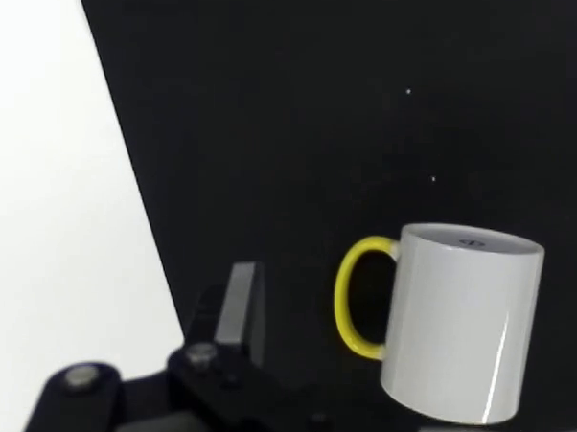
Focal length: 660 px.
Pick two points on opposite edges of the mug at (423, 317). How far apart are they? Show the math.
Real size ~ 11.9 cm
Endpoints: (335, 303), (530, 336)
Apparent size = sqrt((530 - 335)**2 + (336 - 303)**2) = 198 px
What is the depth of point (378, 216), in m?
0.418
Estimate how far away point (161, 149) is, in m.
0.406
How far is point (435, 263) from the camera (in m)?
0.349
